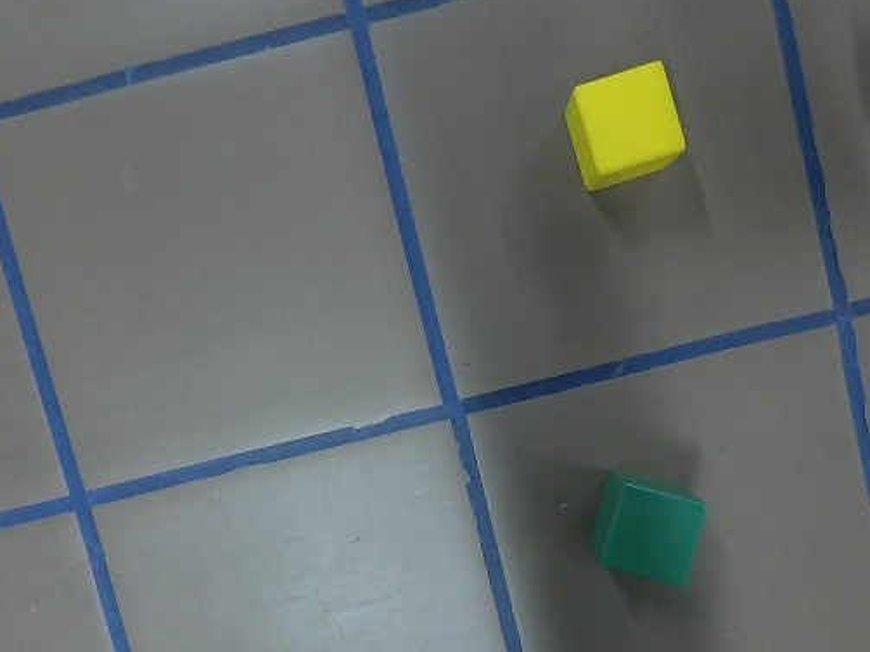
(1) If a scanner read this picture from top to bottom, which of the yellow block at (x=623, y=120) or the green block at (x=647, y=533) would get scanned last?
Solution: the green block
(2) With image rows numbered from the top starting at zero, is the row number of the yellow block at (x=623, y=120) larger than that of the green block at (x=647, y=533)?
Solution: no
